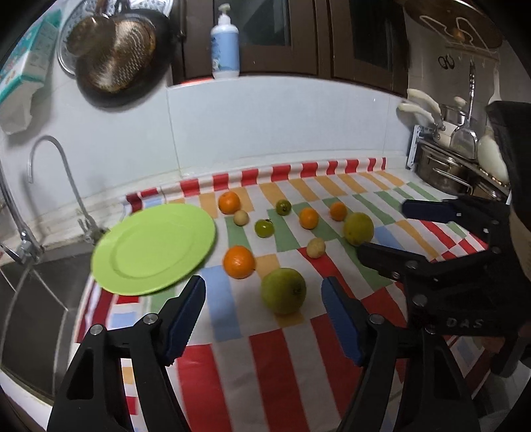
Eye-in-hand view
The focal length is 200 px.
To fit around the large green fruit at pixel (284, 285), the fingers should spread 0.046 meters.
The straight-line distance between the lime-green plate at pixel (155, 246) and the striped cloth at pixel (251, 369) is 0.236 meters.
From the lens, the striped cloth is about 0.158 meters away.
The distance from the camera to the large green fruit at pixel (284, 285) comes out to 0.191 meters.
